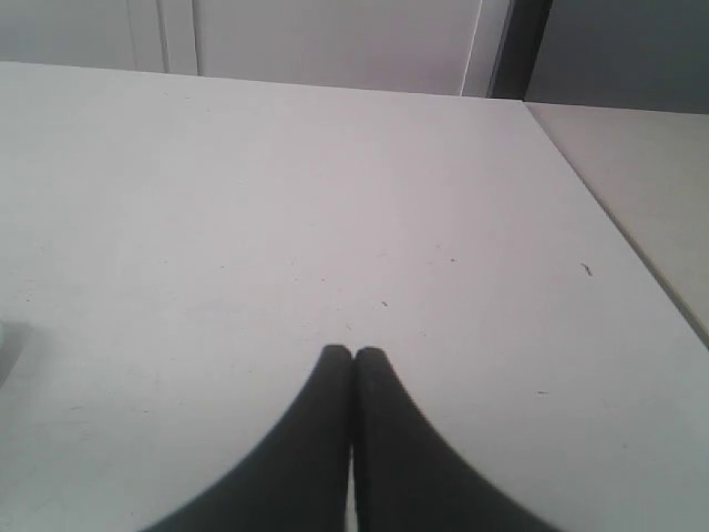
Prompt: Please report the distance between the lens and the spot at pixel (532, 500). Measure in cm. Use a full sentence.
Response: By my estimate, the spot at pixel (532, 500) is 26.4 centimeters from the camera.

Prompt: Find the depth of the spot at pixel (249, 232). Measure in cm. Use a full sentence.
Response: Measured from the camera, the spot at pixel (249, 232) is 42.9 centimeters away.

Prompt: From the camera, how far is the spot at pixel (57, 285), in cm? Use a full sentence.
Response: The photo places the spot at pixel (57, 285) at a depth of 36.2 centimeters.

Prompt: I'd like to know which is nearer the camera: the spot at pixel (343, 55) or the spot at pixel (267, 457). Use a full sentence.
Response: Comparing the spot at pixel (343, 55) with the spot at pixel (267, 457), the nearer to the camera is the spot at pixel (267, 457).

